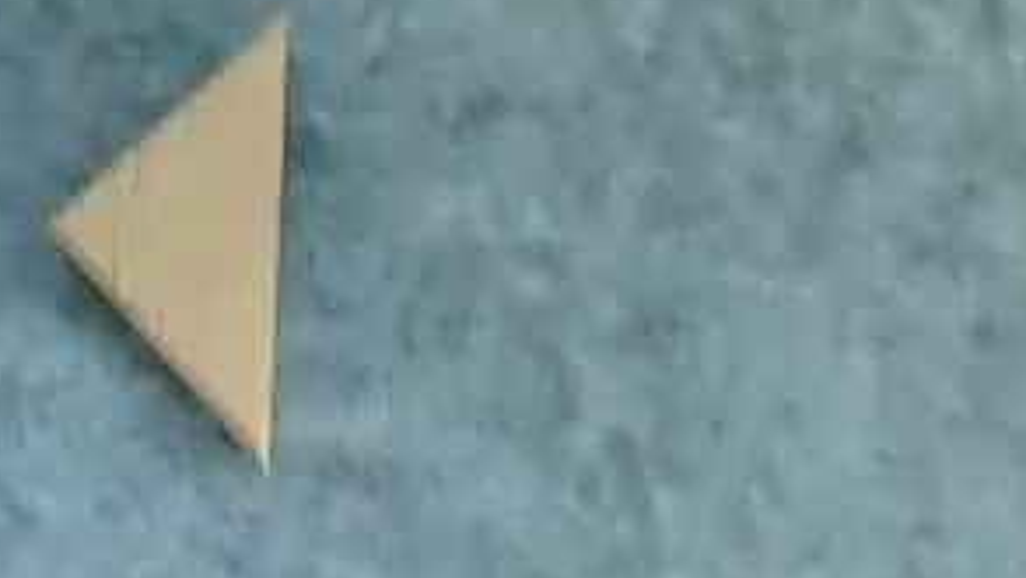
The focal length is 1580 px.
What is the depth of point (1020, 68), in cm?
18.5
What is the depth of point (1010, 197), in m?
0.184
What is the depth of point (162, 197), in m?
0.167
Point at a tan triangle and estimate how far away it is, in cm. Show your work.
Position in the image: (197, 232)
Edge pixels: (50, 234), (281, 241)
Span in the image = √((281 - 50)² + (241 - 234)²) = 231 px
True span ≈ 2.4 cm
Distance = focal length × true span / span in the image = 1580 × 2.4 / 231 = 16.4 cm
